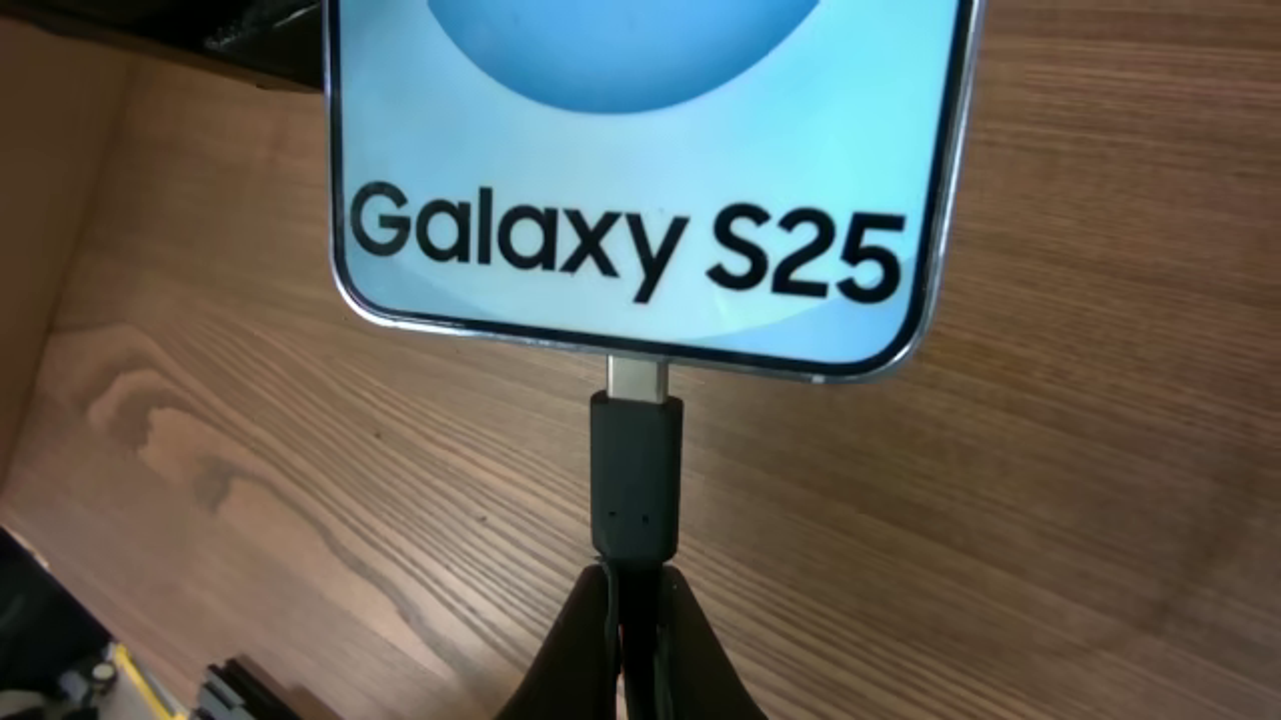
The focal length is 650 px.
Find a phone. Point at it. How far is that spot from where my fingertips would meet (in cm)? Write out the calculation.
Where the fingertips would meet: pixel (633, 597), depth ≈ 9.5 cm
Phone: pixel (643, 179), depth ≈ 7.2 cm
Ahead = object depth - fingertip depth = 7.2 - 9.5 = -2.3 cm
Right of the fingertips ≈ 0.1 cm
Down from the fingertips ≈ -5.5 cm
Distance = √(ahead² + right² + down²) = √((-2.3)² + 0.1² + (-5.5)²) = 6.0 cm
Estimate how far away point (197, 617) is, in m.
0.493
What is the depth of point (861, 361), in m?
0.070
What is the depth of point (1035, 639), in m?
0.265
